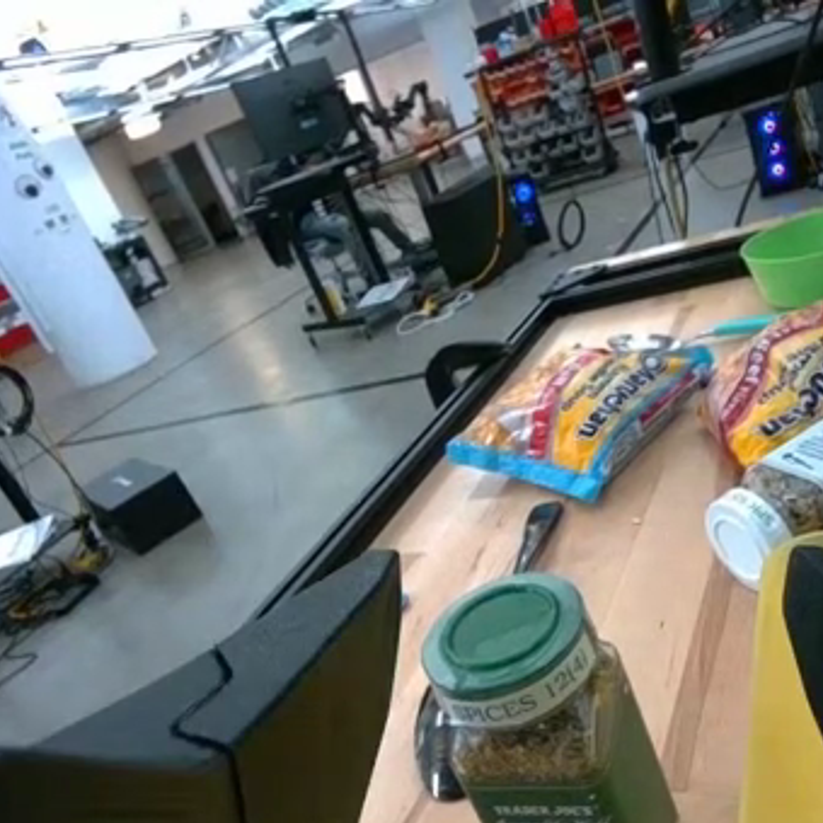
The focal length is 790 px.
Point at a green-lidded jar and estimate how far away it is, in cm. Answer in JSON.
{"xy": [555, 763], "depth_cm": 20.2}
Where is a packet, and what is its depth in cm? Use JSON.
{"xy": [819, 361], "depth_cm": 38.8}
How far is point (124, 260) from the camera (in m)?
5.652
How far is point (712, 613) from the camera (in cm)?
34.1
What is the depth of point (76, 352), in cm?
514.1
